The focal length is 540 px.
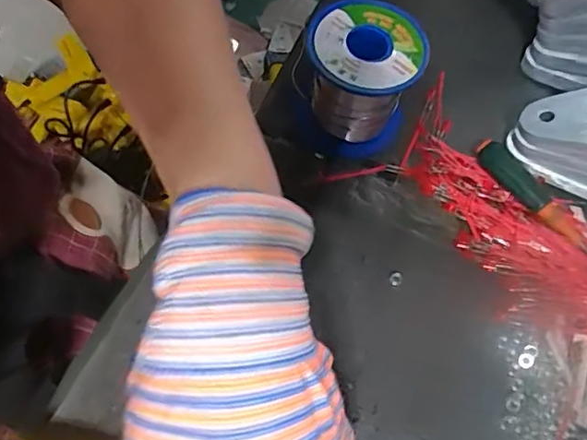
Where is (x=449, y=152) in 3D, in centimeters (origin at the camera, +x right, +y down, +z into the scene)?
(9.7, -4.2, 33.1)

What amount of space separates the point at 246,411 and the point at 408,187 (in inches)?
7.79

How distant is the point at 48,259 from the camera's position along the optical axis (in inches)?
13.71

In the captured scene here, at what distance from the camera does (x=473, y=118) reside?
0.383 m

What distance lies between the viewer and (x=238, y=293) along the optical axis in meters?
0.163

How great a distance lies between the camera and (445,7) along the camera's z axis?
0.528 m

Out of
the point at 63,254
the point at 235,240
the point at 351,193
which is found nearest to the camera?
the point at 235,240

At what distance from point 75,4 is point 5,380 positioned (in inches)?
7.55

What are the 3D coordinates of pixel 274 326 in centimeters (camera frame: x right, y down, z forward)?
(-0.6, 3.2, 16.6)

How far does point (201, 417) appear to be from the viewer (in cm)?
15.4

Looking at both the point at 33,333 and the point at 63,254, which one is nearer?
the point at 33,333

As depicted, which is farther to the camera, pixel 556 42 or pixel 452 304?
pixel 556 42

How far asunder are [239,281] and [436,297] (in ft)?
0.522

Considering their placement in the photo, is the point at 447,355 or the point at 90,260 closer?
the point at 447,355

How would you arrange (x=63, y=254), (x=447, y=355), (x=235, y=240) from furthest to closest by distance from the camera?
(x=63, y=254) > (x=447, y=355) > (x=235, y=240)

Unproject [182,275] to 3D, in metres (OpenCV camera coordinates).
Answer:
(-0.034, 0.017, 0.168)

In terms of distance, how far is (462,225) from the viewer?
1.021 ft

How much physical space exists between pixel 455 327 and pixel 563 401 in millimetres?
62

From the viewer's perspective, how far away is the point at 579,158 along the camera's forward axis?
299 mm

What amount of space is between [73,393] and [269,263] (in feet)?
0.487

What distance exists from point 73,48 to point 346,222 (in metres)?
0.983

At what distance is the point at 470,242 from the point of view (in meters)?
0.301

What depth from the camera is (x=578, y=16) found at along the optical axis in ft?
1.042
